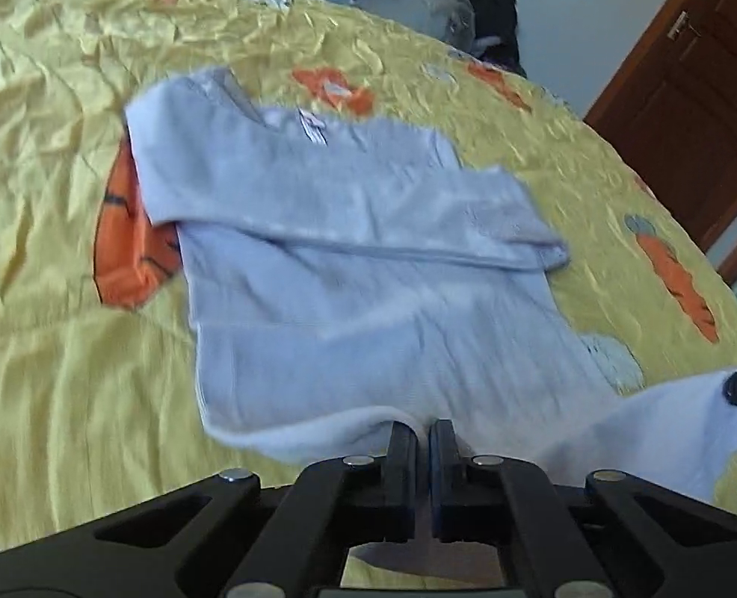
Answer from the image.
[request] How much distance separates the camera from the spot at (574, 407)? (Unit: cm)
[reply] Depth: 36.3 centimeters.
[request] Distance, the spot at (649, 501) to the spot at (595, 293)? (Unit: cm)
[reply] About 45.7 centimeters apart.
[request] What distance is there between the spot at (681, 16) and the spot at (574, 407)? (Unit: cm)
[reply] Roughly 227.9 centimeters in a straight line.
